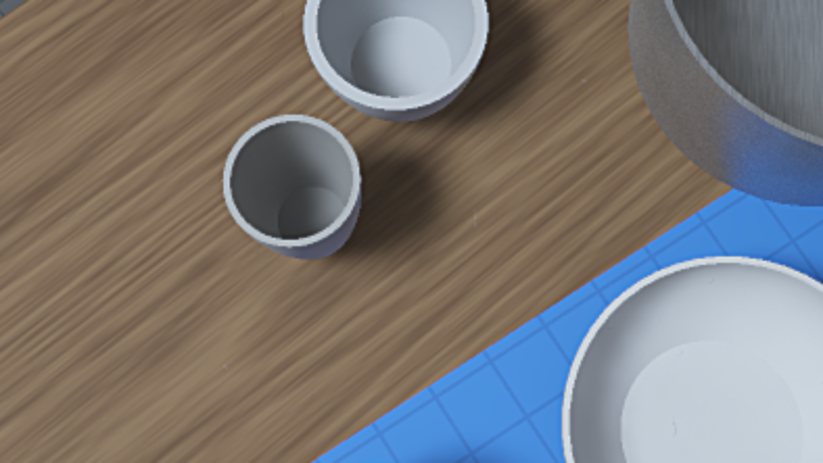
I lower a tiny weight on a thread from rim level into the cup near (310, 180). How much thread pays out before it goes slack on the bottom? Approximately 6.0 cm
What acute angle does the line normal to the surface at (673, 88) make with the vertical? Approximately 88 degrees
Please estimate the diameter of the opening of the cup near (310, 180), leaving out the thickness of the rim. Approximately 4.2 cm
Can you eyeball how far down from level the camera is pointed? Approximately 77 degrees
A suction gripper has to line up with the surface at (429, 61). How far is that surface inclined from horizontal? Approximately 0 degrees
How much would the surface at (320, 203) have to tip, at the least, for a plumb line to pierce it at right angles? Approximately 1 degree
